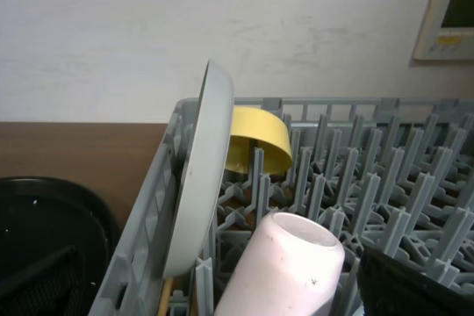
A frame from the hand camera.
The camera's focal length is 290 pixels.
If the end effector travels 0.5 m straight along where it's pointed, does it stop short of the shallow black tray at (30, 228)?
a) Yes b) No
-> b
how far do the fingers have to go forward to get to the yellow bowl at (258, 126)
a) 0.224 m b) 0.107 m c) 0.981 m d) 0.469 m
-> a
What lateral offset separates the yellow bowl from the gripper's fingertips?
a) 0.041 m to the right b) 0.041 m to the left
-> a
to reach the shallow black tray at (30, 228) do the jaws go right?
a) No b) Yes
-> a
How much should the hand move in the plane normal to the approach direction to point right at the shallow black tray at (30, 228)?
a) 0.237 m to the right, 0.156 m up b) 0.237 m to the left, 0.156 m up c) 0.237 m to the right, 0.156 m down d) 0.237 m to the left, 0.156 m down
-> d
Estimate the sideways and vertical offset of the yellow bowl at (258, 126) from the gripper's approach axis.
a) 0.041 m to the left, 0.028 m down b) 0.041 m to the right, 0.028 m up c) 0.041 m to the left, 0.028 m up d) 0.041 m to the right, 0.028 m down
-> d
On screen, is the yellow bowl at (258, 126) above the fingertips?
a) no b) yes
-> b
